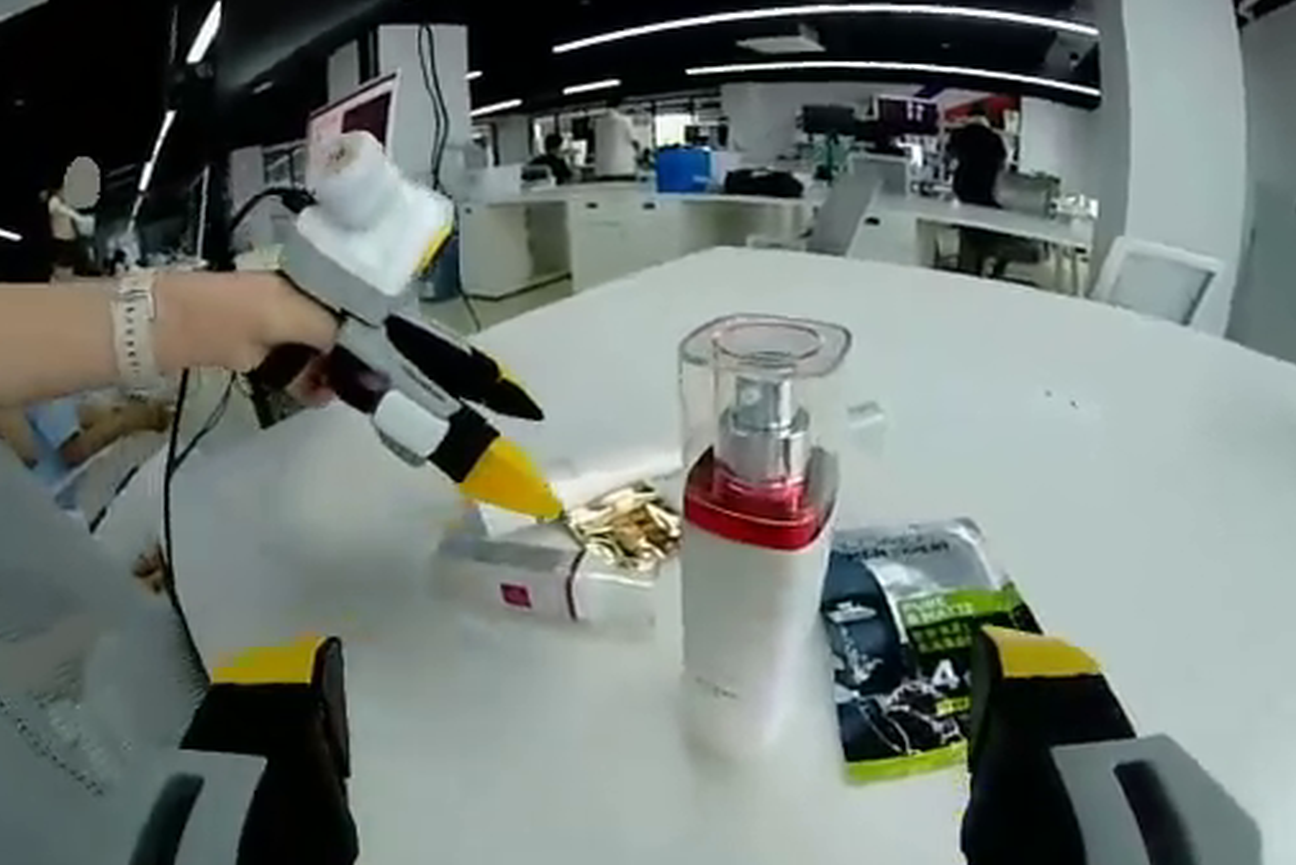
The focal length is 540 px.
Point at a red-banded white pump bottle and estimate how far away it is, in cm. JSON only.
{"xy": [758, 388], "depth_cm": 12.2}
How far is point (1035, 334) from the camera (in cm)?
62.1
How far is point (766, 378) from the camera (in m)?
0.120
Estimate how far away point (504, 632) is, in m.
0.250
